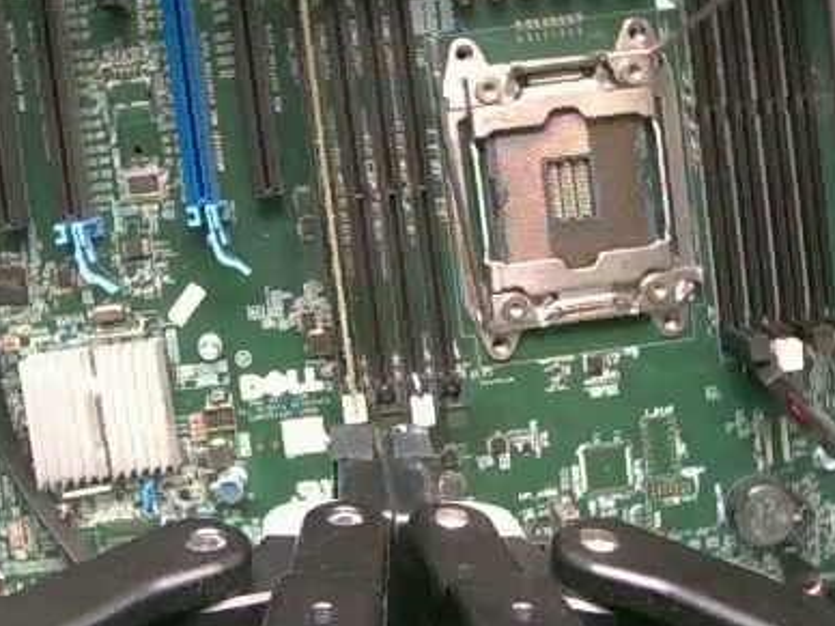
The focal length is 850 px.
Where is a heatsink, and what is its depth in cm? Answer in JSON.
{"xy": [95, 399], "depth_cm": 26.6}
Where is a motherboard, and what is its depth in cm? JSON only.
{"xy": [360, 145], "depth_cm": 26.7}
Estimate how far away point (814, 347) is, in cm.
26.4
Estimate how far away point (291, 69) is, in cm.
27.1
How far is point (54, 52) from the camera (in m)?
0.260
